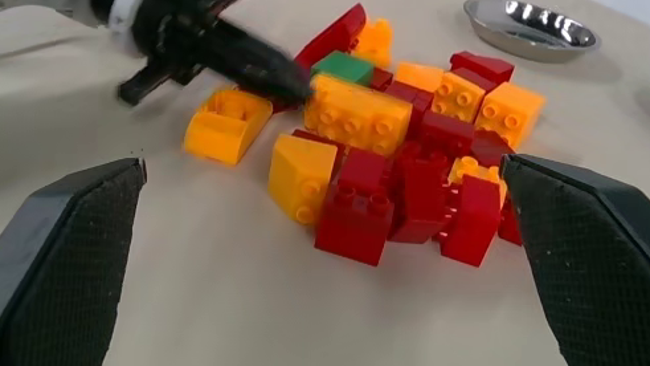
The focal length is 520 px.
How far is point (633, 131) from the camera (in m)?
0.423
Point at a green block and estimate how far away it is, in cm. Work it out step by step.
Location: (352, 69)
Endpoints: (321, 61), (372, 73)
Apparent span = √((372 - 321)² + (73 - 61)²) = 52 px
Actual span ≈ 3.6 cm
Distance from the camera = focal length × actual span / apparent span = 520 × 3.6 / 52 = 36.0 cm
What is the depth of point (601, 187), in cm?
7.7
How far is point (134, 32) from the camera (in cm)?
30.4
